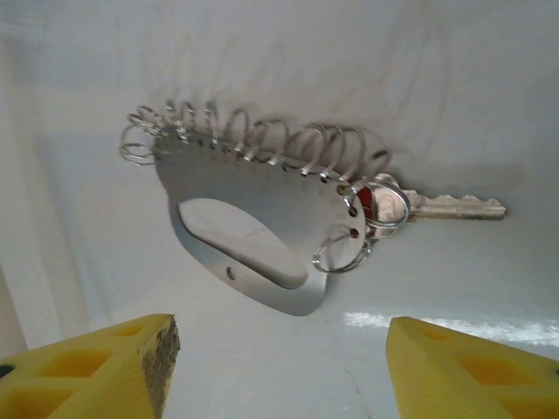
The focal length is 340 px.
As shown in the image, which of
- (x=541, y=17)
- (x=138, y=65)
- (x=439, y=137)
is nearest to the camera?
(x=541, y=17)

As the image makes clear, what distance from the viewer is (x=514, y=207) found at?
0.350 ft

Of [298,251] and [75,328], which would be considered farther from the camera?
[75,328]

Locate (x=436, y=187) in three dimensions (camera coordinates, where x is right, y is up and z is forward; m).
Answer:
(0.056, 0.008, 0.120)

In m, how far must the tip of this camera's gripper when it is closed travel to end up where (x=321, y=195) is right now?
0.071

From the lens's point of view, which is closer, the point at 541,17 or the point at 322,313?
the point at 541,17

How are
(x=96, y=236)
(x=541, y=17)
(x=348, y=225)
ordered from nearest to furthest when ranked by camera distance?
1. (x=541, y=17)
2. (x=348, y=225)
3. (x=96, y=236)

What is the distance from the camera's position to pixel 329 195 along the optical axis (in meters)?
0.147

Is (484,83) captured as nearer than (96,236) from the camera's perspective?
Yes

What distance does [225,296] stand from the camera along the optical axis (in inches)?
8.24

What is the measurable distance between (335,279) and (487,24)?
109mm

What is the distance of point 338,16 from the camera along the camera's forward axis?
0.128 m

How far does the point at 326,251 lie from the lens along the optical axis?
0.509 feet

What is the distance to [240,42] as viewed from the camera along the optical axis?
0.159 metres

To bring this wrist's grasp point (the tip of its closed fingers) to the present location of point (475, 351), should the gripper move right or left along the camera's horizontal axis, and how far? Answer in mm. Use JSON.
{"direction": "right", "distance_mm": 40}

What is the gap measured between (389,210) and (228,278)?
0.360ft

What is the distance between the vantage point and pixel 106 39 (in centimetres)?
23.0

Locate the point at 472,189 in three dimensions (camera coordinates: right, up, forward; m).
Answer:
(0.065, 0.006, 0.113)

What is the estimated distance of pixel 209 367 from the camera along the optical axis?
0.789 ft

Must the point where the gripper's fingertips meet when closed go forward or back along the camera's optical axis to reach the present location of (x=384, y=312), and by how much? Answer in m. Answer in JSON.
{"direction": "forward", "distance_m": 0.049}

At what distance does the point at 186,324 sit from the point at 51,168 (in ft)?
0.750

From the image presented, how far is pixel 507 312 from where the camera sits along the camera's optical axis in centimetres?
11.4

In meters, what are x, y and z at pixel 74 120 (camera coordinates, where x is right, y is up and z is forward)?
(-0.171, 0.076, 0.287)

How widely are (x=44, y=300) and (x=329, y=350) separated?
0.474 meters

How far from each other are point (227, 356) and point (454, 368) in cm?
18.3

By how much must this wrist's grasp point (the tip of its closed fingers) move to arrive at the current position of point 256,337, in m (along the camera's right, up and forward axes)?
(-0.014, -0.041, 0.106)

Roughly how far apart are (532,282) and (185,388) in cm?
25.1
